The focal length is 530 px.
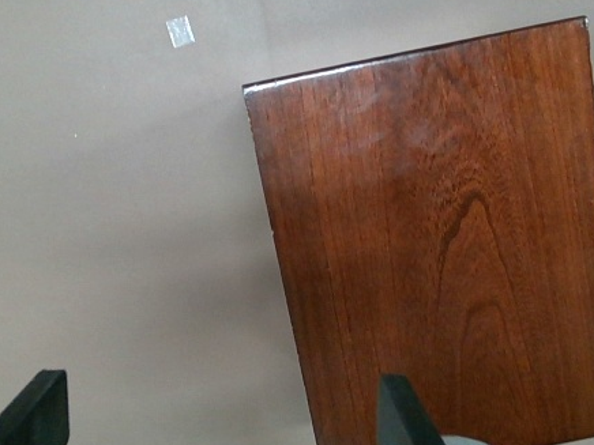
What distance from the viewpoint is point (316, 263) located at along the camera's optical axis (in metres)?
0.410

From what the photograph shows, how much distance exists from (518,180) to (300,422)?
423 mm

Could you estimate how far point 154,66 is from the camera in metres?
0.562

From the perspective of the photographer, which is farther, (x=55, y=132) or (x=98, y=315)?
(x=98, y=315)

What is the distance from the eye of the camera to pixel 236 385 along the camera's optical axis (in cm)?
66.0

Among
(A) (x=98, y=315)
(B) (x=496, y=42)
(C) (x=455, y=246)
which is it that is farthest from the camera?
(A) (x=98, y=315)

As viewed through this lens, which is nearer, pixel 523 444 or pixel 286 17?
pixel 523 444

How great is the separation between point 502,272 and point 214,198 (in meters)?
0.317

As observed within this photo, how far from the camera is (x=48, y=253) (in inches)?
23.69

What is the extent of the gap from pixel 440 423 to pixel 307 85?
0.975 feet

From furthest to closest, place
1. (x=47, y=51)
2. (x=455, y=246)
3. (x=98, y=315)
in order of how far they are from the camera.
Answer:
1. (x=98, y=315)
2. (x=47, y=51)
3. (x=455, y=246)

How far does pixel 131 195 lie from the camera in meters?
0.594

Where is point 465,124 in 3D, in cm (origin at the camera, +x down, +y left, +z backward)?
(-7.3, -12.3, -39.5)

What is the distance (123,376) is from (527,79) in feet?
1.786

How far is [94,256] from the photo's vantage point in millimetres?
607

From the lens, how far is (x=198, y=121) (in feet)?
1.905

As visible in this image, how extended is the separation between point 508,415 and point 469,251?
0.488ft

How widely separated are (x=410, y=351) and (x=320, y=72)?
0.230m

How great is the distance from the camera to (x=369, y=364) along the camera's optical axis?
43.5cm

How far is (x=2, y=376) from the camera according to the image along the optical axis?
63.2cm

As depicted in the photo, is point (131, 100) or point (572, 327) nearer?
point (572, 327)

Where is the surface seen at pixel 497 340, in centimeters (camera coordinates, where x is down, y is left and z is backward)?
(9.4, -15.9, -44.0)

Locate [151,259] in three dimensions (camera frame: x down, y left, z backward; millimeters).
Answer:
(43, 171, -614)
